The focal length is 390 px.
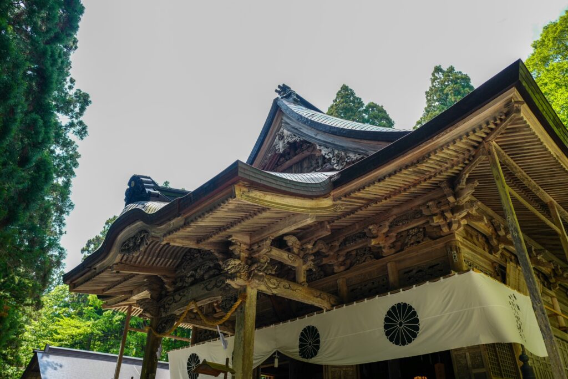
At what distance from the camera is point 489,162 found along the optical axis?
4980 millimetres

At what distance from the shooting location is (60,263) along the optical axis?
17.8 m

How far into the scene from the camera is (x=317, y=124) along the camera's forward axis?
29.1ft

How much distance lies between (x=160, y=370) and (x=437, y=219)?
65.4ft

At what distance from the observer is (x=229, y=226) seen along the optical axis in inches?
224

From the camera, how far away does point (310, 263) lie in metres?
6.65

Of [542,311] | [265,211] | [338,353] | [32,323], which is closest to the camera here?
[542,311]

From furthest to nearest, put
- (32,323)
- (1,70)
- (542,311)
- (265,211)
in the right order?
(32,323)
(1,70)
(265,211)
(542,311)

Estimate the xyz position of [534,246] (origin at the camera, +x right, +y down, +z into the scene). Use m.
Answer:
(5.13, 1.16, 7.98)

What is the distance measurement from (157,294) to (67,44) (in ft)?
58.2

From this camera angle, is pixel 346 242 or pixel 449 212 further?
pixel 346 242

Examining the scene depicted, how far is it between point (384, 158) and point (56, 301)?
28.7 meters

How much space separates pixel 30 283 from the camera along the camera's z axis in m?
14.5

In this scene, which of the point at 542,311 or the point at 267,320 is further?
the point at 267,320

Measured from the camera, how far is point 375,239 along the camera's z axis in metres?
6.50

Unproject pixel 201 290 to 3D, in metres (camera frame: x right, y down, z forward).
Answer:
(-1.52, 1.85, 7.14)

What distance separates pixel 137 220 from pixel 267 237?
6.94 ft

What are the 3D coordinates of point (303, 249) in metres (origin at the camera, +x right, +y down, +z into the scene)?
(0.34, 1.04, 6.70)

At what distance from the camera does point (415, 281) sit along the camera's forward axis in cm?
616

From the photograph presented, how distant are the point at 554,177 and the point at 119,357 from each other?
929cm

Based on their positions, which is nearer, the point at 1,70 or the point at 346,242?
the point at 346,242

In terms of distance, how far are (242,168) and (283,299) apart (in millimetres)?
4256

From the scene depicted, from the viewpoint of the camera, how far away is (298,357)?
268 inches
